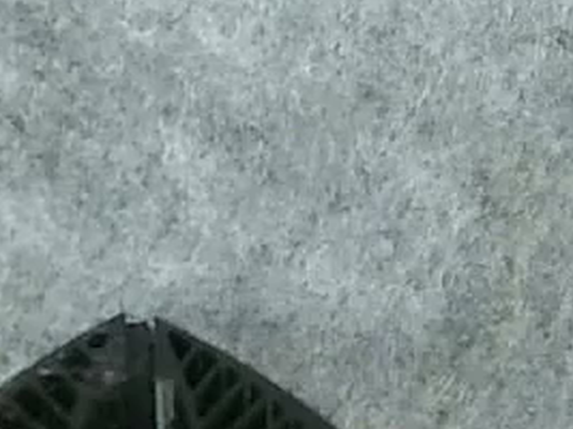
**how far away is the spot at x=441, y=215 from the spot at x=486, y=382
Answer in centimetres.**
2.5 cm

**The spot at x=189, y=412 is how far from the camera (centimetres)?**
10.7 cm

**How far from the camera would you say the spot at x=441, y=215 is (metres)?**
0.143 m

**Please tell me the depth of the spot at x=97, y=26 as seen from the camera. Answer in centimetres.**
12.9 cm

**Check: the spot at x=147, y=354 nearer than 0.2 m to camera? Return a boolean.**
true

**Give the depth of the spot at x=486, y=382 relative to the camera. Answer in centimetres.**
14.4 cm

